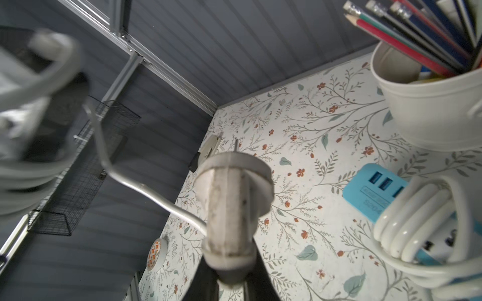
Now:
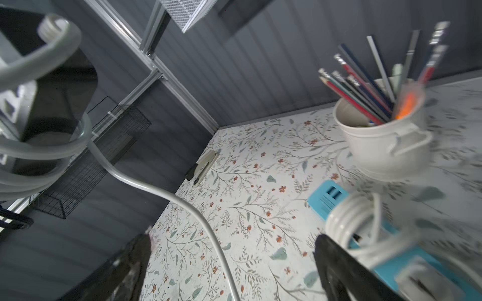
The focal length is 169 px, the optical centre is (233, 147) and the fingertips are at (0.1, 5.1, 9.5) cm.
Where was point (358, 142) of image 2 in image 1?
[410, 104]
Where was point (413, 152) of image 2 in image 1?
out of view
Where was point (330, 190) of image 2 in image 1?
[374, 177]
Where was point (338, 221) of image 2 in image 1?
[398, 226]
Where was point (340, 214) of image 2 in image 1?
[399, 215]
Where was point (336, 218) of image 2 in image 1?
[393, 221]
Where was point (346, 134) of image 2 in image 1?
[391, 95]
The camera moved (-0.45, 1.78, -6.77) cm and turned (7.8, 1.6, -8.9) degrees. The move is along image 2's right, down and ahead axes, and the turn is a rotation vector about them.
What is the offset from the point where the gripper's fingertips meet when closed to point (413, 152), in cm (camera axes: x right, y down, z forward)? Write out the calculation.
Match in image 1: out of view, so can't triangulate
Depth ≈ 21.4 cm
Right of the camera = (x - centre x) * depth / focal length = (413 - 233) * 21.4 / 169 = 22.8 cm
Down from the camera = (y - centre y) * depth / focal length = (152 - 147) * 21.4 / 169 = 0.6 cm
From the fingertips = (right, down, depth) - fingertips = (22.8, 0.6, 21.4) - (0.1, 5.1, 9.5) = (22.7, -4.5, 11.9) cm
If I closed now, would that point be between the fingertips? no
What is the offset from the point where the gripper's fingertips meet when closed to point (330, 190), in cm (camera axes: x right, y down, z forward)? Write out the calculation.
Match in image 1: (374, 177)
Lens distortion: small
With the camera's turn undone = (374, 177) rotated by (-7.8, -1.6, 8.9) degrees = (364, 222)
Disparity in x = 364 - 330 = 34 px
Pixels from centre = 364 - 233 = 131 px
Depth = (focal length * move right - pixels from centre * move ahead) / disparity = (169 * (-0.45) - 131 * (-6.77)) / 34 = (-76.05 - (-886.87)) / 34 = 810.82 / 34 = 23.8 cm
Right of the camera ≈ 13.7 cm
Down from the camera ≈ 5.7 cm
From the fingertips = (right, down, depth) - fingertips = (13.7, 5.7, 23.8) - (0.1, 5.1, 9.5) = (13.6, 0.6, 14.3) cm
If I closed now, would that point be between the fingertips? no
